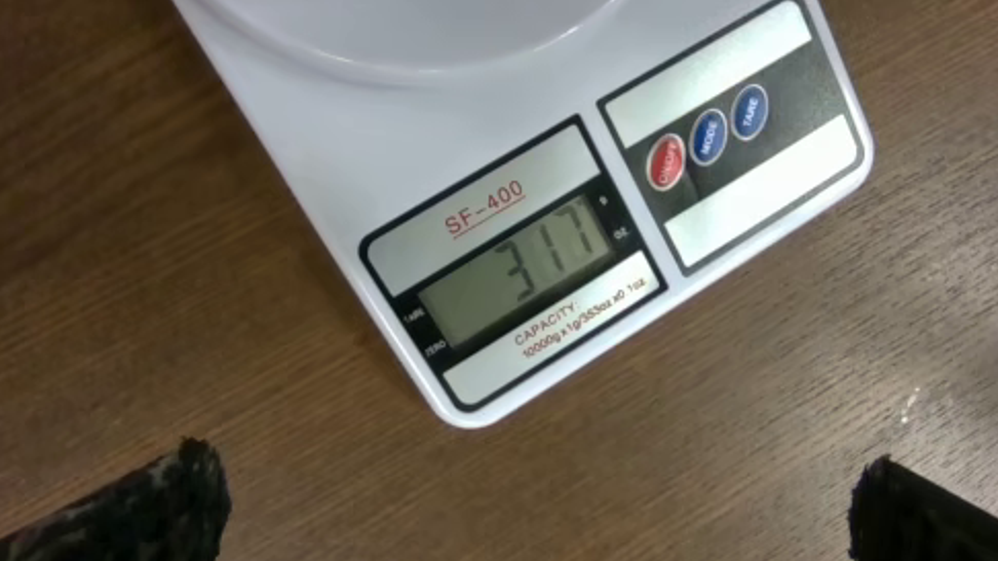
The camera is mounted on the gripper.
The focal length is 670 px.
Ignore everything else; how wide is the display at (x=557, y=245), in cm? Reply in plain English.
1.7 cm or so.
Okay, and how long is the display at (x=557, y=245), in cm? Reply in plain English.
It measures roughly 5.1 cm.
